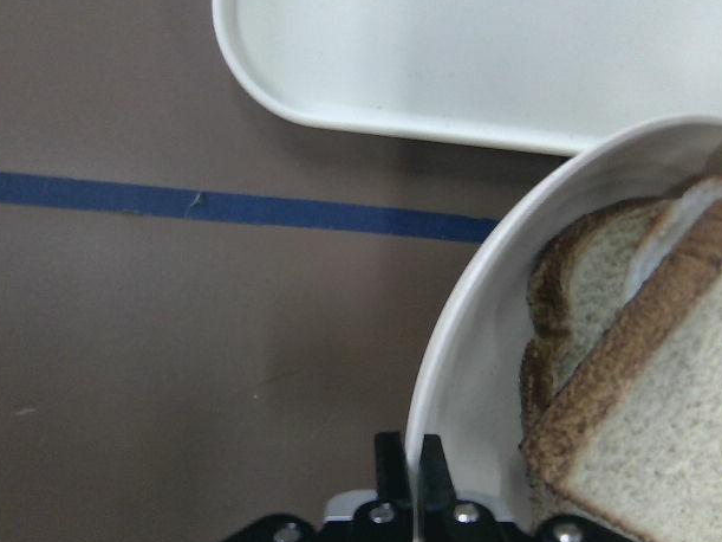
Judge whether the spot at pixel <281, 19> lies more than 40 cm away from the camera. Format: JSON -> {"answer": false}
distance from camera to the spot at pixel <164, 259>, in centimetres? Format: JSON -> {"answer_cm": 19.7}
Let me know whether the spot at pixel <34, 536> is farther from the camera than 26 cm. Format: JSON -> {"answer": false}
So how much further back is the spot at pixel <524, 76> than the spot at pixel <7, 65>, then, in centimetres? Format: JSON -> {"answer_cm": 4.7}
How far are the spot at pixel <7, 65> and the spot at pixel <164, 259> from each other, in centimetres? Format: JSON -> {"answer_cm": 7.7}
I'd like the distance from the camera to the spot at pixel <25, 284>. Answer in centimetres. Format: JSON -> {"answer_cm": 18.7}
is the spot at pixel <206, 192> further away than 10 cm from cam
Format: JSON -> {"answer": true}
